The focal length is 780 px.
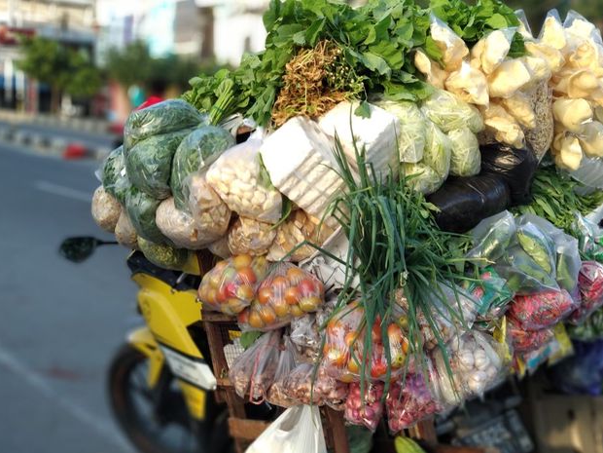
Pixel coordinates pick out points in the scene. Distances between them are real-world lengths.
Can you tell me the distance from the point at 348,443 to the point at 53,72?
16058mm

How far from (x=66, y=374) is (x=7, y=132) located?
1942cm

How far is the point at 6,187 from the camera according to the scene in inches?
486

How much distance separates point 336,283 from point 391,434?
2.24 feet

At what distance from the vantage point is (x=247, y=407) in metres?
2.32

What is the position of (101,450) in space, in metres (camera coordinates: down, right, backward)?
(1.17, -1.05, -4.07)

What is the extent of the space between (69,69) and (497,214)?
18.6 meters

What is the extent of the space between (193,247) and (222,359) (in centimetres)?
36

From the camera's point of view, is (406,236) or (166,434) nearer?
(406,236)

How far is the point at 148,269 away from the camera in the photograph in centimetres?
245

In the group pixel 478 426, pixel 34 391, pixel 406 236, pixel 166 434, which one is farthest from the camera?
pixel 34 391

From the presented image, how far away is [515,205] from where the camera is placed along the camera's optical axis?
216 cm

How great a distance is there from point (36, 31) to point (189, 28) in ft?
90.8

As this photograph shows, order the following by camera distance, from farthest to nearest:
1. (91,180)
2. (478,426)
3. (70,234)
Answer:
(91,180)
(70,234)
(478,426)

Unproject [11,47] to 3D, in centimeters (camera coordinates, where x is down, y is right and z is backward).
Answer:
(-87, -141, -378)

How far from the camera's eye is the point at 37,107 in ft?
89.2

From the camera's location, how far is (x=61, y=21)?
14.7 ft

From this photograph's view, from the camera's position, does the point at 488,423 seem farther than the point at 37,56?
No

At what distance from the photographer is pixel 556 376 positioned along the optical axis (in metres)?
3.20

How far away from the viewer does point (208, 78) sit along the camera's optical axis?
7.49 feet

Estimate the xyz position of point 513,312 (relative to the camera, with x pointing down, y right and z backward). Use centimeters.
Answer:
(22, 55, -202)

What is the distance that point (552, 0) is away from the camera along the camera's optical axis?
50.6 feet

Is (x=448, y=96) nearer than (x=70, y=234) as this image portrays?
Yes
